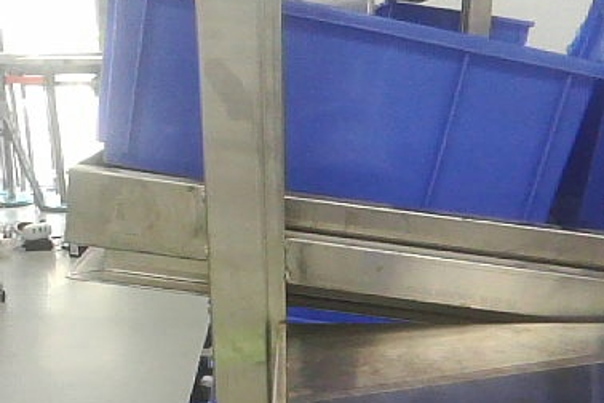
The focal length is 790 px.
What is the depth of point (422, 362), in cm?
56.8
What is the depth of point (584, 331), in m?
0.625
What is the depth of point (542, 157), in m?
0.729
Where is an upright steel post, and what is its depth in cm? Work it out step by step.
Pixel: (242, 192)
Edge pixels: (206, 204), (283, 204)
Apparent span = 283 - 206 = 77 px
Real span ≈ 6.1 cm
Distance from the camera = focal length * real span / apparent span = 790 * 6.1 / 77 = 62.6 cm
